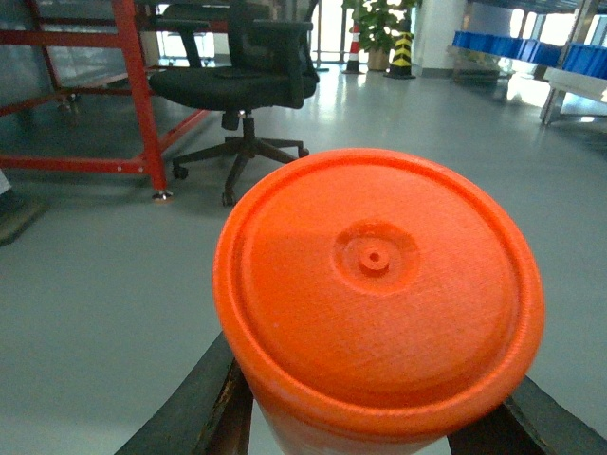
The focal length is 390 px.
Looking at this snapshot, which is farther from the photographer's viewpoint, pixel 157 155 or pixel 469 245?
pixel 157 155

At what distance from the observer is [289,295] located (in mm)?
61

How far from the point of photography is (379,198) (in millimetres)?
65

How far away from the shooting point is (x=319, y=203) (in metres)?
0.06

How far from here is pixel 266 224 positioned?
0.209ft

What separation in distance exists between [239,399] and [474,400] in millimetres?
42

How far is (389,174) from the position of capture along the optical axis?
2.61 inches

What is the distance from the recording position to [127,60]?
120.2cm

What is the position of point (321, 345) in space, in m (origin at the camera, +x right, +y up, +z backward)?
(0.002, -0.017, -0.059)

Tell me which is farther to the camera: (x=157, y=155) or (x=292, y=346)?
(x=157, y=155)

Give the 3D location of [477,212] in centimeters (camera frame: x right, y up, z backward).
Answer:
(2.8, 0.4, -6.4)

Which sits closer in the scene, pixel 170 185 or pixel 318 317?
pixel 318 317

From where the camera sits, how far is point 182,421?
0.06 metres

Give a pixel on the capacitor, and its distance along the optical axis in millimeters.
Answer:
[379,299], 61 millimeters

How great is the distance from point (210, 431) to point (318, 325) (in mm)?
25

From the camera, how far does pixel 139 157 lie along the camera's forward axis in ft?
4.83
